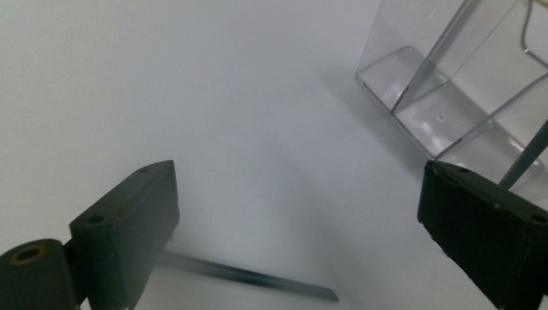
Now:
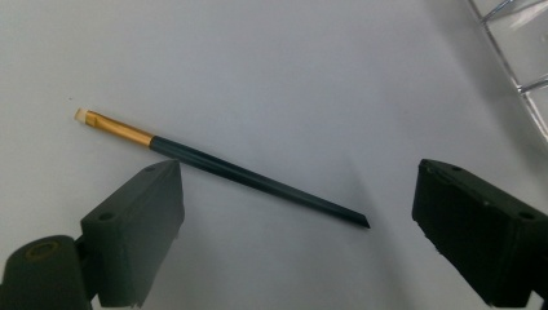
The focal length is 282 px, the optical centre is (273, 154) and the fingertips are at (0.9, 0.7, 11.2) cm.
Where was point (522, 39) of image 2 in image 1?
[421, 122]
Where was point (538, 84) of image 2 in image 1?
[443, 153]
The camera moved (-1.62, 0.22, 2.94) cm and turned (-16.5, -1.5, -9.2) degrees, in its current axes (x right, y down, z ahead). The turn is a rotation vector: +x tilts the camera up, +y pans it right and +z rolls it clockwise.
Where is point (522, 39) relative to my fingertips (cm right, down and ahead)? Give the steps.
Same point in image 1: (421, 122)
Lens distortion: small
Without the rotation = (421, 122) rotated by (16.5, 1.5, 9.2) degrees = (451, 62)
Shift in x = 451 - 522 = -71 px
Pixels from centre = 451 - 273 = 178 px
Depth = (focal length * move right - pixels from centre * move ahead) / shift = (282 * (-1.62) - 178 * 2.94) / (-71) = (-456.84 - 523.32) / (-71) = -980.16 / (-71) = 13.8 cm
Right of the camera = (x - centre x) * depth / focal length = (522 - 273) * 13.8 / 282 = 12.2 cm
Down from the camera = (y - centre y) * depth / focal length = (39 - 154) * 13.8 / 282 = -5.6 cm
Offset = (right, down, depth) - fingertips = (12.2, -5.6, 13.8) - (0.9, 0.7, 11.2) = (11.3, -6.3, 2.6) cm
Between the fingers? no
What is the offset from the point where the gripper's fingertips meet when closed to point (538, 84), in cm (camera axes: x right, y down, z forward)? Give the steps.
Same point in image 1: (443, 153)
Lens distortion: small
Without the rotation = (443, 153) rotated by (16.5, 1.5, 9.2) degrees = (463, 99)
Shift in x = 463 - 538 = -75 px
Pixels from centre = 463 - 273 = 190 px
Depth = (focal length * move right - pixels from centre * move ahead) / shift = (282 * (-1.62) - 190 * 2.94) / (-75) = (-456.84 - 558.6) / (-75) = -1015.44 / (-75) = 13.5 cm
Right of the camera = (x - centre x) * depth / focal length = (538 - 273) * 13.5 / 282 = 12.7 cm
Down from the camera = (y - centre y) * depth / focal length = (84 - 154) * 13.5 / 282 = -3.4 cm
Offset = (right, down, depth) - fingertips = (12.7, -3.4, 13.5) - (0.9, 0.7, 11.2) = (11.8, -4.1, 2.3) cm
Between the fingers? no
